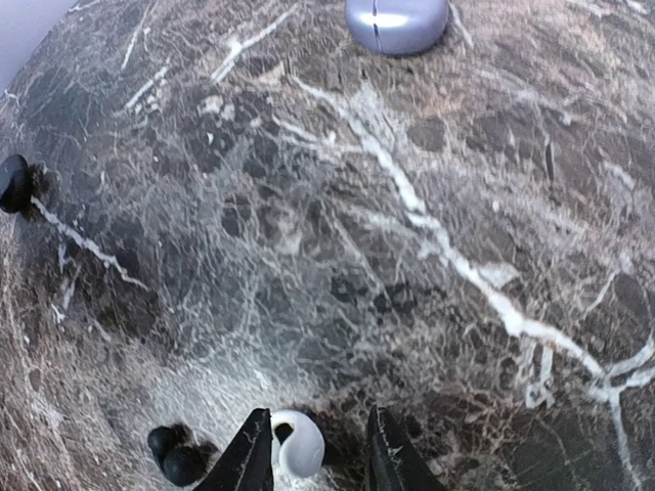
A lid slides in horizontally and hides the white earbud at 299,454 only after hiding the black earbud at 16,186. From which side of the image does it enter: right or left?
left

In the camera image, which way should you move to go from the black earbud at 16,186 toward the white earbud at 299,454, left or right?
right

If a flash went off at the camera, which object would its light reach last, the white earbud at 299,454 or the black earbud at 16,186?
the black earbud

